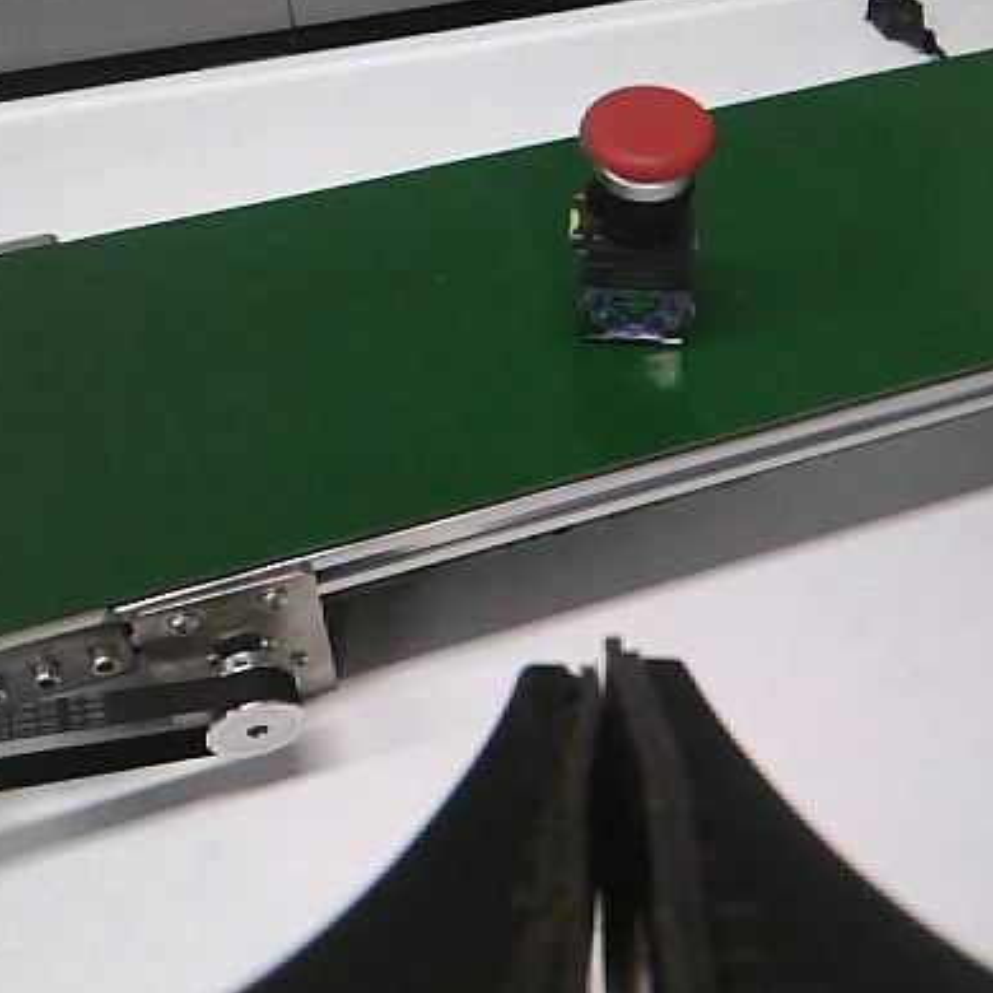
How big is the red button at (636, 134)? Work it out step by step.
Physical size ≈ 3.6 cm
Edges: (581, 134), (714, 134)
Apparent size = 714 − 581 = 133 px
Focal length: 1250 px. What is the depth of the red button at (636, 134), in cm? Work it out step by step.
Depth = focal length × physical size / apparent size = 1250 × 3.6 / 133 = 33.8 cm
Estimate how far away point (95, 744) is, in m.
0.343
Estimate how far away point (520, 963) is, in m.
0.068
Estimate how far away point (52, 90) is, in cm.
58.7
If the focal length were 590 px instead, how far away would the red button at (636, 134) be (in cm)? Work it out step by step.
Depth = focal length × physical size / apparent size = 590 × 3.6 / 133 = 16.0 cm
